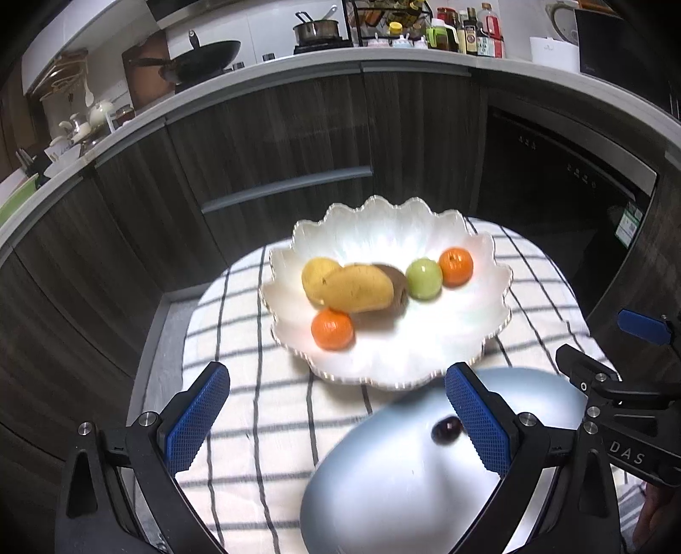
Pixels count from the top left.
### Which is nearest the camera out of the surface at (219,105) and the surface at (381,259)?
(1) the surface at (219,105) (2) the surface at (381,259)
(2) the surface at (381,259)

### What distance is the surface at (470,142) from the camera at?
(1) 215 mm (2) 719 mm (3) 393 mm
(2) 719 mm

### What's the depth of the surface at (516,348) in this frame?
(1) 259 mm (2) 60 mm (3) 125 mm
(1) 259 mm

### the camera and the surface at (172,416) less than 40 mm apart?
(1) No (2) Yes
(1) No

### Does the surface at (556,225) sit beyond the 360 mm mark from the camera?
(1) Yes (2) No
(1) Yes

